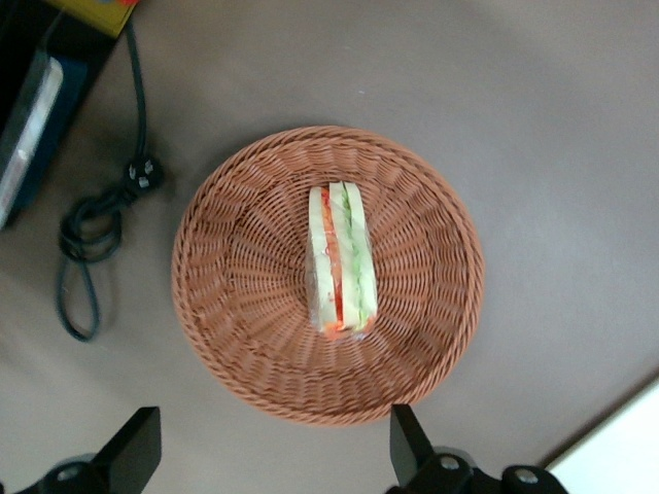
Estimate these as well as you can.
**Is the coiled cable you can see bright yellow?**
No, the coiled cable is dark, not bright yellow.

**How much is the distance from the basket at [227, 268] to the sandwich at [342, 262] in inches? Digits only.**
5.8

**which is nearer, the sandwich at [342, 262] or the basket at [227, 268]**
sandwich

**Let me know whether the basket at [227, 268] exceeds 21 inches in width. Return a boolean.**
false

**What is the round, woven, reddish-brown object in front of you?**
It is a wicker basket.

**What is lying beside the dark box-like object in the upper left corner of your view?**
A dark cable with a plug is lying next to it.

